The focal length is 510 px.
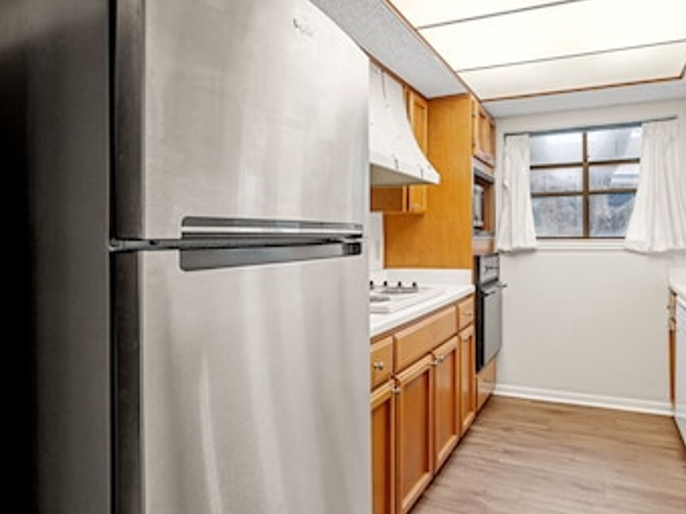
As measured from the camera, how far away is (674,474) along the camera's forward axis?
7.87 ft

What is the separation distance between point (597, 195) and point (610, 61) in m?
1.25

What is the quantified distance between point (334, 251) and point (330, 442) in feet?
1.38

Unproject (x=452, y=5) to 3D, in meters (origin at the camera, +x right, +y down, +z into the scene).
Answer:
(0.46, -1.04, 2.01)

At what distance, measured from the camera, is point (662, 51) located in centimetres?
235

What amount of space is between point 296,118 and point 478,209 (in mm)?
2578

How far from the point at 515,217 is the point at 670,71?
4.55 feet

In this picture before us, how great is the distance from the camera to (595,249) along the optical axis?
135 inches

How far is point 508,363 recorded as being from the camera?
375 centimetres

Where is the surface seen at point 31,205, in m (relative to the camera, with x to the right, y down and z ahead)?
(-0.48, -0.08, 0.87)

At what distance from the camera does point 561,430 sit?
3.06 metres

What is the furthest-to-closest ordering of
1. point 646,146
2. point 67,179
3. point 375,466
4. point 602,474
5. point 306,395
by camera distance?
1. point 646,146
2. point 602,474
3. point 375,466
4. point 306,395
5. point 67,179

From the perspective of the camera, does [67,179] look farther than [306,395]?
No

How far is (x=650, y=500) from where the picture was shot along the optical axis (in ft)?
7.13

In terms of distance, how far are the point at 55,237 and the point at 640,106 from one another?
3606 mm

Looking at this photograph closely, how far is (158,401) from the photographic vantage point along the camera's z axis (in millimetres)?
788

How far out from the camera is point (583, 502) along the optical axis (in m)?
2.20

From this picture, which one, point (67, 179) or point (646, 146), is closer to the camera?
point (67, 179)

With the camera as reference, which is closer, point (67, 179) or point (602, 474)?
point (67, 179)

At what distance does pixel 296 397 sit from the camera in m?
1.04

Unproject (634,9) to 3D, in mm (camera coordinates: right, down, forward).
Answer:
(1211, -1023, 1933)

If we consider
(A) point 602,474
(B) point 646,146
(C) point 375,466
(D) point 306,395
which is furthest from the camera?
(B) point 646,146

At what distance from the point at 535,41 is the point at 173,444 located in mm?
2317
